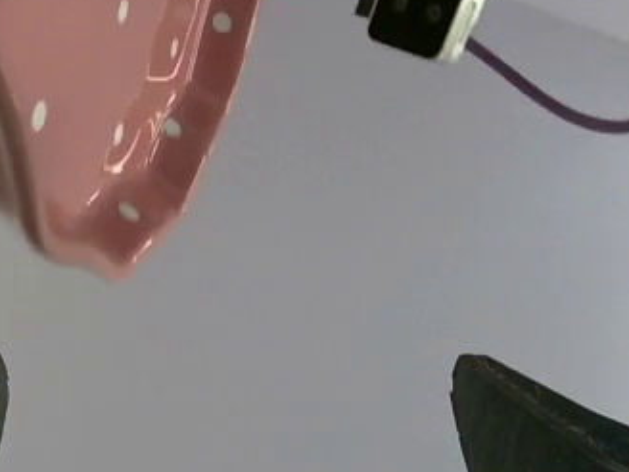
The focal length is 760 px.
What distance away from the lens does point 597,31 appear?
0.937 m

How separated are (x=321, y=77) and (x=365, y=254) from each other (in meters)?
0.199

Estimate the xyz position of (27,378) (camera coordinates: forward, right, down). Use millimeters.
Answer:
(650, -256, 128)

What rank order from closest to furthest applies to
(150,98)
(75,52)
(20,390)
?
(75,52) → (150,98) → (20,390)

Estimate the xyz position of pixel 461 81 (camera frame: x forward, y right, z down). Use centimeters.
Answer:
(86.7, 16.2, -17.2)

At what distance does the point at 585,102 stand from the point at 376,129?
10.33 inches

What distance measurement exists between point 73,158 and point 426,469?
620mm

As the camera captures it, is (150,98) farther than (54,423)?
No

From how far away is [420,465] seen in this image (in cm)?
72.6

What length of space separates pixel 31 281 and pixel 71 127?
0.546m

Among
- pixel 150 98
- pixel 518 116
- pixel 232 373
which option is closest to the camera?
pixel 150 98

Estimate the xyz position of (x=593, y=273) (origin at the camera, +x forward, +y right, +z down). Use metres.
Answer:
(0.841, 0.297, 0.041)

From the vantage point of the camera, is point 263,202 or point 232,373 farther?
point 263,202

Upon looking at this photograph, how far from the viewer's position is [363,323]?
752 mm

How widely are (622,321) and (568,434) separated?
0.791 m

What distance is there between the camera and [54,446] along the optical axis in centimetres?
64.0

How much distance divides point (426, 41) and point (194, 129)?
6.04 inches

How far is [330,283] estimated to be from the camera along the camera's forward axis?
0.755 meters

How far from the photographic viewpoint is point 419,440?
73.2 cm

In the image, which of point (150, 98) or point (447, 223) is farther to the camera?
point (447, 223)

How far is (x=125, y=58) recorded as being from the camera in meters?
0.199

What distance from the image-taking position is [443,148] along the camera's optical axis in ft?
2.739

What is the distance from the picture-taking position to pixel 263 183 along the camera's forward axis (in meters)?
0.766
